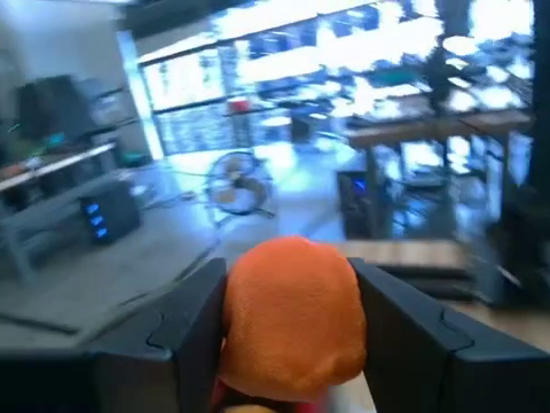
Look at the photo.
So how far away from us is point <170, 316> in this picture? 0.07 meters
For this image, determine the depth of point <245, 230>. 3.09 meters
I'd like the distance from the camera to the orange fruit seen at <291, 316>. 0.08 meters
How far away from the viewer does point <7, 240> sit? 2.85 meters
